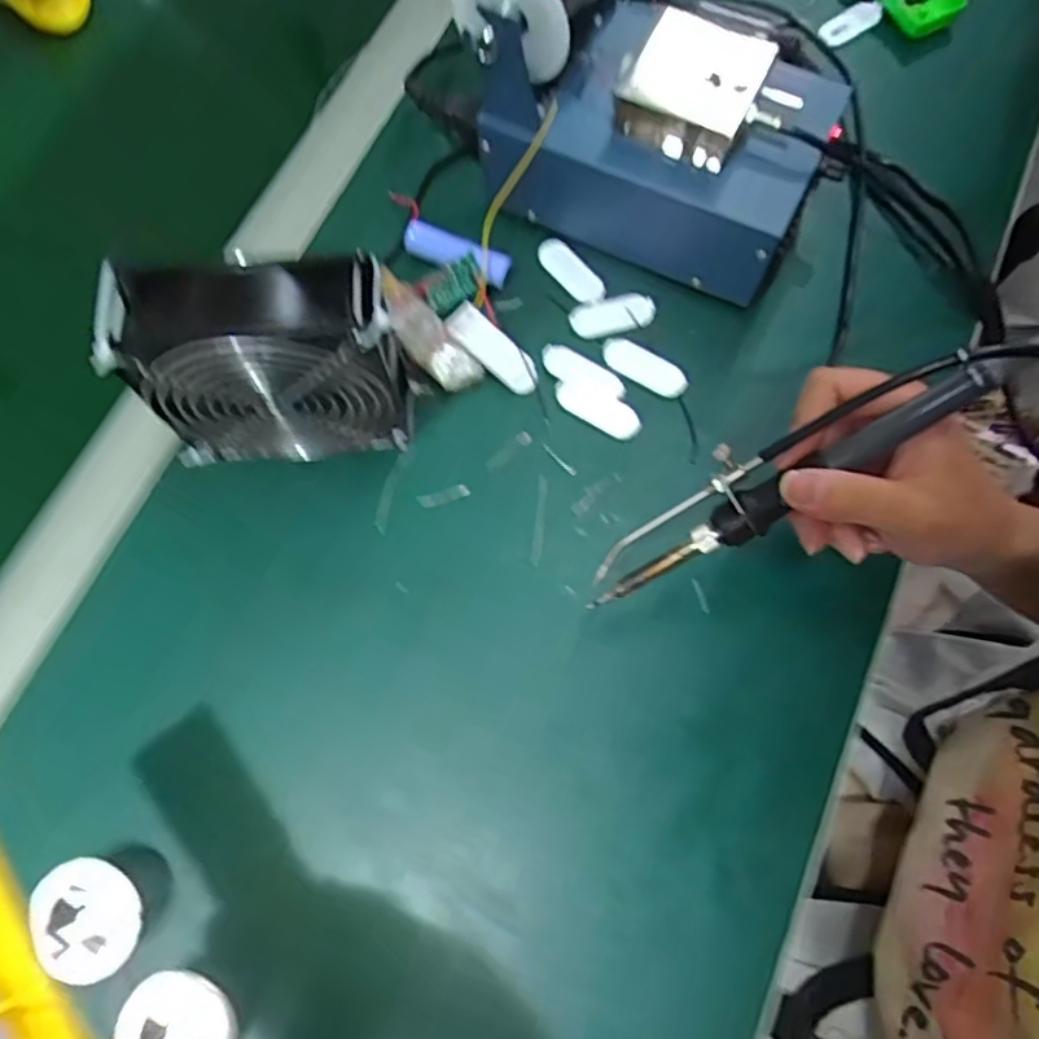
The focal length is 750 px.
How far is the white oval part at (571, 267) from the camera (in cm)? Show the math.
Edge pixels: (541, 243), (599, 301)
True size ~ 5.1 cm
Size in the image = sqrt((599 - 541)**2 + (301 - 243)**2) = 82 px
Depth = focal length * true size / size in the image = 750 * 5.1 / 82 = 46.6 cm
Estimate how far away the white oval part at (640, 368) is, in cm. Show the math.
Edge pixels: (603, 345), (685, 391)
True size ~ 5.6 cm
Size in the image = sqrt((685 - 603)**2 + (391 - 345)**2) = 94 px
Depth = focal length * true size / size in the image = 750 * 5.6 / 94 = 44.7 cm
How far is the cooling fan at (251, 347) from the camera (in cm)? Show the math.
Edge pixels: (90, 363), (403, 355)
True size ~ 15.8 cm
Size in the image = sqrt((403 - 90)**2 + (363 - 355)**2) = 313 px
Depth = focal length * true size / size in the image = 750 * 15.8 / 313 = 37.9 cm
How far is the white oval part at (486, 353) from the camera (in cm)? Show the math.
Edge pixels: (452, 313), (535, 390)
True size ~ 6.5 cm
Size in the image = sqrt((535 - 452)**2 + (390 - 313)**2) = 113 px
Depth = focal length * true size / size in the image = 750 * 6.5 / 113 = 43.1 cm
